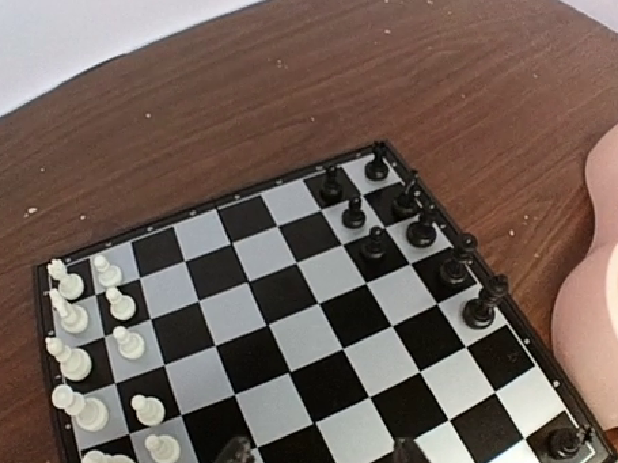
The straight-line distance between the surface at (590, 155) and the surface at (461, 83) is 0.146 m.
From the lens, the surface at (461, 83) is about 0.423 m away.
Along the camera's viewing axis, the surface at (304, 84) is 0.420 m out.
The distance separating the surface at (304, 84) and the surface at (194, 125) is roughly 0.112 m.
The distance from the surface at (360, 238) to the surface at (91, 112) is 0.303 m.
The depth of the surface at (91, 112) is 0.412 m.
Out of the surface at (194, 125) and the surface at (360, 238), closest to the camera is the surface at (360, 238).
